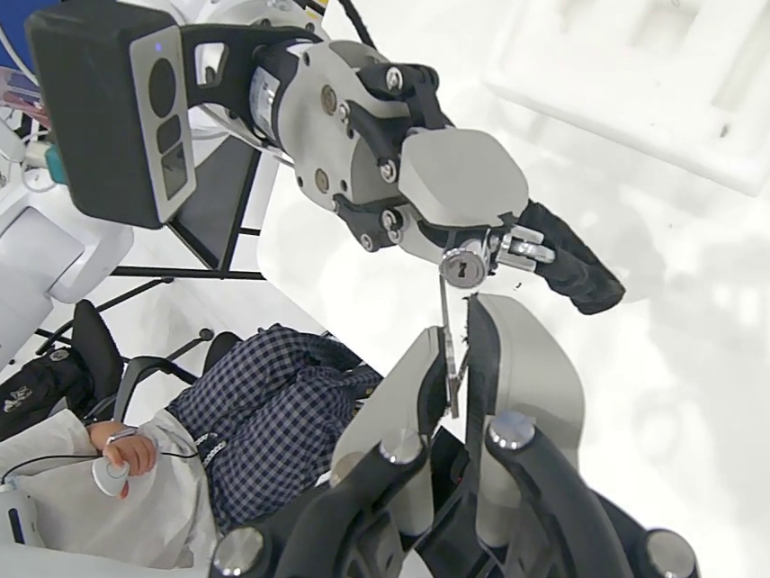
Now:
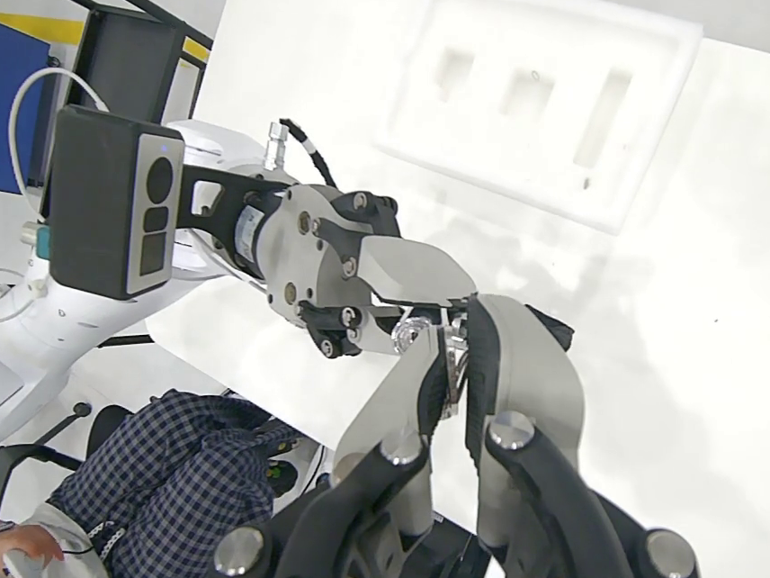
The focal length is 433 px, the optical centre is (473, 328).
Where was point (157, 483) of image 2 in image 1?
[257, 405]
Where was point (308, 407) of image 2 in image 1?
[393, 353]
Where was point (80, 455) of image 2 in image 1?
[198, 372]
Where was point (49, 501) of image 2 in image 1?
[167, 409]
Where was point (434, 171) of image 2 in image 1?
[546, 114]
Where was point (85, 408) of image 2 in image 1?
[209, 333]
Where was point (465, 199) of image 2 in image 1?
[577, 146]
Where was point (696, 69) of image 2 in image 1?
out of view
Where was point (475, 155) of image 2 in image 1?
[594, 94]
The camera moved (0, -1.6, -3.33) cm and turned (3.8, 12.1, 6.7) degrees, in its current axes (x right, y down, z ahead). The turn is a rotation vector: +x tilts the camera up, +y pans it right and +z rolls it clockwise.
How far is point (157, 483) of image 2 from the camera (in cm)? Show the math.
Same point in image 1: (257, 405)
Lens distortion: too large to triangulate
Depth by eye: about 82.5 cm
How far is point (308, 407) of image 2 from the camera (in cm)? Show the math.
Same point in image 1: (393, 353)
Lens distortion: small
Corrected for the turn = (393, 353) rotated by (-3.8, -12.1, -6.7) degrees = (298, 400)
Disparity in x = 298 - 308 = -10 px
Pixels from centre = 298 - 473 = -175 px
Depth = (focal length * move right - pixels from centre * move ahead) / disparity = (433 * 0 - (-175) * (-3.33)) / (-10) = (0 - 582.75) / (-10) = -582.75 / (-10) = 58.3 cm
